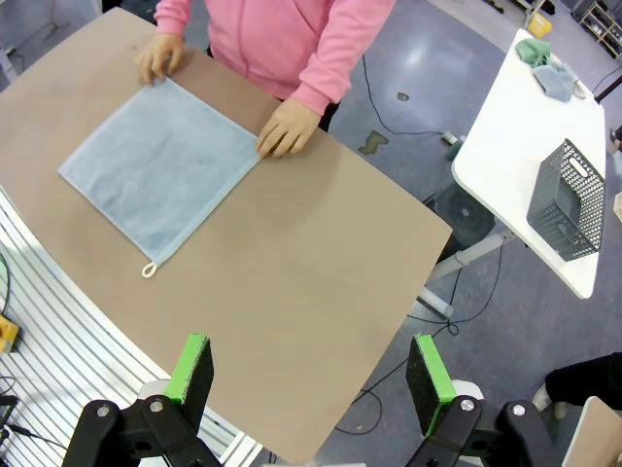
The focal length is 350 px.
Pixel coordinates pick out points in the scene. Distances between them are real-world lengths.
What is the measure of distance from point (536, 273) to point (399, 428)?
1.25 meters

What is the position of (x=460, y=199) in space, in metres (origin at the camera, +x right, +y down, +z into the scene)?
(0.619, -0.173, 1.383)

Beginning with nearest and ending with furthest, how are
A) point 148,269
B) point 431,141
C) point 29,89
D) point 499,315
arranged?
1. point 148,269
2. point 29,89
3. point 499,315
4. point 431,141

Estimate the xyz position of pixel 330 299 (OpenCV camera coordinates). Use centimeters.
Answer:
(3.5, 10.9, 65.5)

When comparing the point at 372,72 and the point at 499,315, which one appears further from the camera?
the point at 372,72

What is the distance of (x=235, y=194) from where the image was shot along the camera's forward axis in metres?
0.69

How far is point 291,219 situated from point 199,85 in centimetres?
41.0

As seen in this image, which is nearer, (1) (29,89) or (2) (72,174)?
(2) (72,174)

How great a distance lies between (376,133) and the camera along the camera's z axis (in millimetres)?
1943

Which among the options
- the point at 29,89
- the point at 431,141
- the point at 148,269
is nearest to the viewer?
the point at 148,269

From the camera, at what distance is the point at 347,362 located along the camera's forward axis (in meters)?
0.62

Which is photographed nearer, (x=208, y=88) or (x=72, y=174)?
(x=72, y=174)

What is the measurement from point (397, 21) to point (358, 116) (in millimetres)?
1233

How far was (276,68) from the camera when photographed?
764mm

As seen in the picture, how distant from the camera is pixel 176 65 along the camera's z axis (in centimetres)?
74.8

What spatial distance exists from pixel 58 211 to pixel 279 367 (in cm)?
54.6

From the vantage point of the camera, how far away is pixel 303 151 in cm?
75.3

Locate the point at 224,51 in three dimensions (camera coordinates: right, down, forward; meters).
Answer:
(-0.221, -0.480, 0.782)

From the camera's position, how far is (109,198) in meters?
0.63

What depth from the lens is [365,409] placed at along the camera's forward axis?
145.4 centimetres

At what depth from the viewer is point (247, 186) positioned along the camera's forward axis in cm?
69.6

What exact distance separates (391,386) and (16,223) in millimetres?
1580

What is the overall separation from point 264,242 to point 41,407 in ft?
2.17
